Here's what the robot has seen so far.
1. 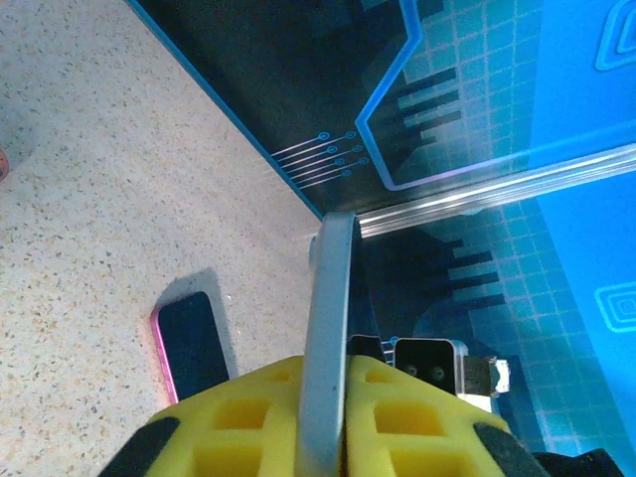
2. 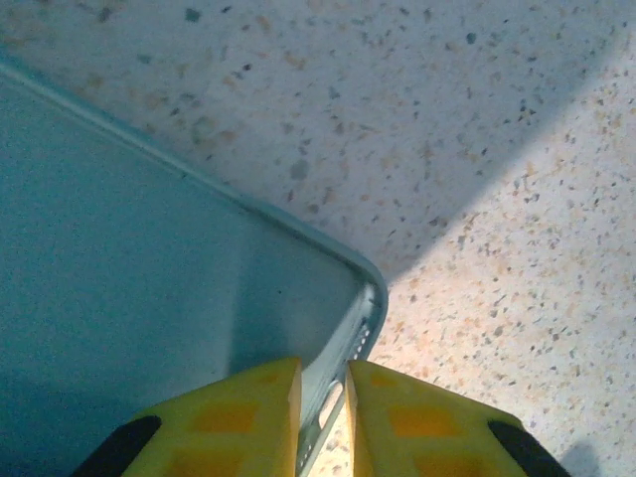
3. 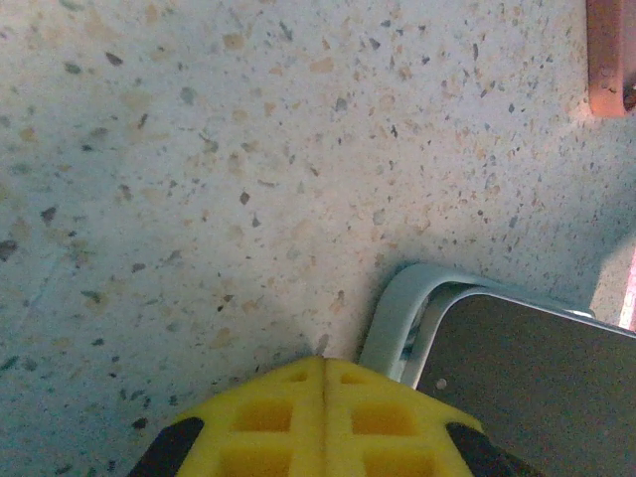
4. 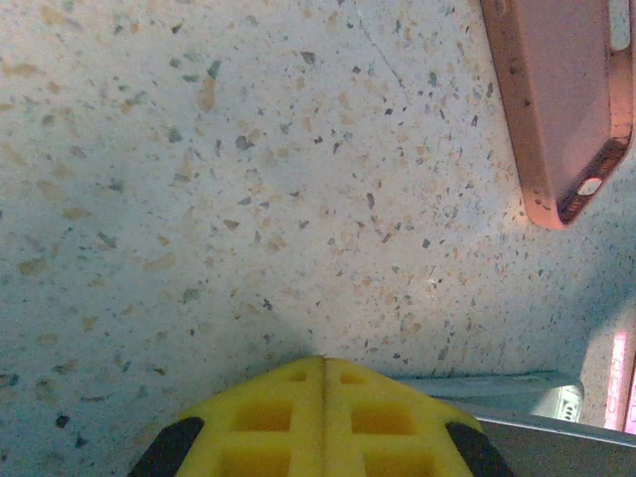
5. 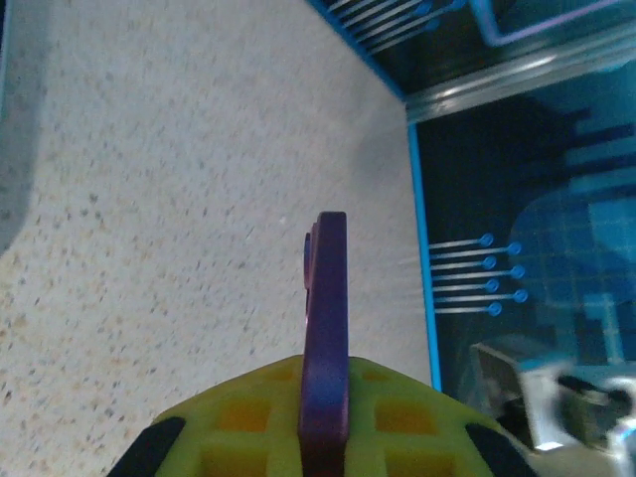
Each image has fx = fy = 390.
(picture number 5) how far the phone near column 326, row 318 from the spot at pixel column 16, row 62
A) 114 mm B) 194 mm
B) 194 mm
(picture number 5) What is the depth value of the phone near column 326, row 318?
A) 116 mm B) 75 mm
B) 75 mm
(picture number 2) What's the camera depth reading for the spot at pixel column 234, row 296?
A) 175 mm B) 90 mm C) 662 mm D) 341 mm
B) 90 mm
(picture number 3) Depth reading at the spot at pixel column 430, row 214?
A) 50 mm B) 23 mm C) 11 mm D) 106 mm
D) 106 mm
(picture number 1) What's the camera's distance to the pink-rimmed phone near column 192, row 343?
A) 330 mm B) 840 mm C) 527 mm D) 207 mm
A) 330 mm
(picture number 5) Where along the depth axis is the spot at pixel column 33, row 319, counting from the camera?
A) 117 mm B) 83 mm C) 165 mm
C) 165 mm
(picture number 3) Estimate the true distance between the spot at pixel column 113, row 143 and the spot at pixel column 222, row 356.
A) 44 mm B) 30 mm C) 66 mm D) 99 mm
A) 44 mm
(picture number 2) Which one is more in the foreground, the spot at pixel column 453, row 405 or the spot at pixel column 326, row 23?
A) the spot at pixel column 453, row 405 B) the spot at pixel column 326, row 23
A) the spot at pixel column 453, row 405
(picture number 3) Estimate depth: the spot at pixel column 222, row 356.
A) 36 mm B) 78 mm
B) 78 mm
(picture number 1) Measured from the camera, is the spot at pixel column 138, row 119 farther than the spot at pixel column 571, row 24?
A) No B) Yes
A) No
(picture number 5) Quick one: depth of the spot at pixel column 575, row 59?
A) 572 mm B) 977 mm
A) 572 mm
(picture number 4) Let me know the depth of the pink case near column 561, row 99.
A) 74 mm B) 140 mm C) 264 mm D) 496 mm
B) 140 mm
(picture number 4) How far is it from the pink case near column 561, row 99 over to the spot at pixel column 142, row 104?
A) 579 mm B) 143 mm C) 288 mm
B) 143 mm
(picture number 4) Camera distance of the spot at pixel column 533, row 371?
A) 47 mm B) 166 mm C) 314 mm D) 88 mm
B) 166 mm
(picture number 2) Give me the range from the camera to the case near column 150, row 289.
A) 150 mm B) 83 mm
B) 83 mm
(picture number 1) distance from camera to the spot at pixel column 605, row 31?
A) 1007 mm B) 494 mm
B) 494 mm
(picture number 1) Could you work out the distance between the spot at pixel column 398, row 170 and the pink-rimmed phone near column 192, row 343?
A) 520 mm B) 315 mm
A) 520 mm
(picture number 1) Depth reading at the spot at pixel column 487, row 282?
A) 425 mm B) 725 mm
B) 725 mm
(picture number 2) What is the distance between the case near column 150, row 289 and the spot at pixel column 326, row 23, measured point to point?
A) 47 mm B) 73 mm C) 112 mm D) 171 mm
B) 73 mm
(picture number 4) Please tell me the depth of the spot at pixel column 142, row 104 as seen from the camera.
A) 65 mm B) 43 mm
A) 65 mm
